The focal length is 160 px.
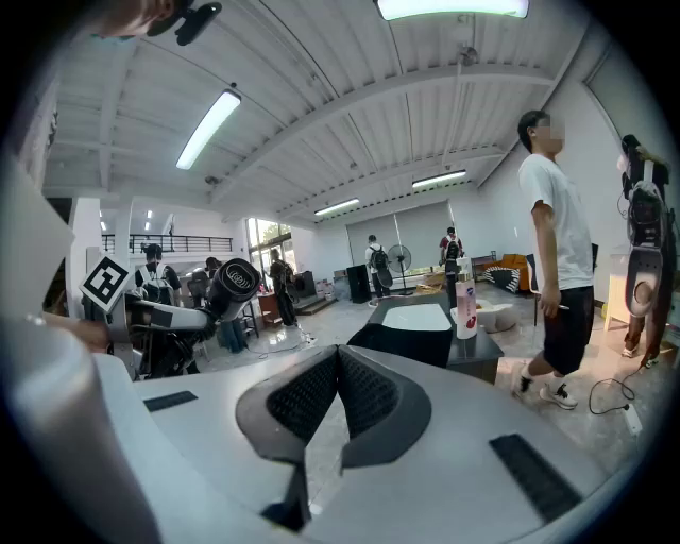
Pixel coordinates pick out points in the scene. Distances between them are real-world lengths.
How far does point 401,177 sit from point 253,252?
6.23 meters

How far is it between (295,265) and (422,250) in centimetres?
454.8

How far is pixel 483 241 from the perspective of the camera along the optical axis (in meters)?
3.66

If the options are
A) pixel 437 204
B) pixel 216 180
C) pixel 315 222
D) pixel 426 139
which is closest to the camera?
pixel 216 180

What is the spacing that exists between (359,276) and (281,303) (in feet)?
7.31

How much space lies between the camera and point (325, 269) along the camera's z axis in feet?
18.84

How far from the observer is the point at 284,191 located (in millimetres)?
3329

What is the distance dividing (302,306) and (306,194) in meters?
3.02

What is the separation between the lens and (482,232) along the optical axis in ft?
11.99

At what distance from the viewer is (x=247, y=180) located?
2.53 m

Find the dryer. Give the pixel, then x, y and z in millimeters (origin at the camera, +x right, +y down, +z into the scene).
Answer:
(236,281), at (-158, 20, 222)

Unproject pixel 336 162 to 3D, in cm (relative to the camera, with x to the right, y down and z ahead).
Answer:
(-5.5, -195.4, 262.9)

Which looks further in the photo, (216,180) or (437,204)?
(437,204)

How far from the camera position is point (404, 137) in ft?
6.88

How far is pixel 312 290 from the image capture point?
5.69m

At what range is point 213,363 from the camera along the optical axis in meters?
1.83

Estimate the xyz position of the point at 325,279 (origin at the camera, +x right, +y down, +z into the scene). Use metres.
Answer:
(-0.487, 0.415, 5.678)

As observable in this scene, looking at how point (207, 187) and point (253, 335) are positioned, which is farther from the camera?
point (253, 335)
